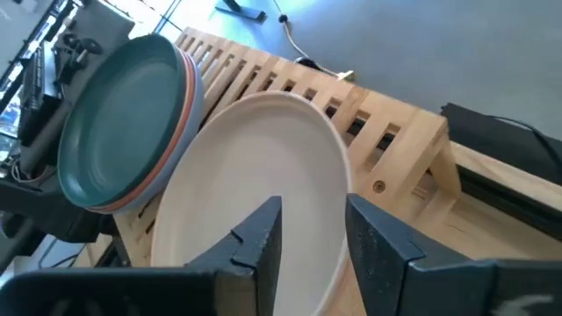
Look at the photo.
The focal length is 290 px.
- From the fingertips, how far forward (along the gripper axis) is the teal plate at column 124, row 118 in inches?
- 8.9 in
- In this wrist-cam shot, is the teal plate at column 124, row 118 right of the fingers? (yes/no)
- No
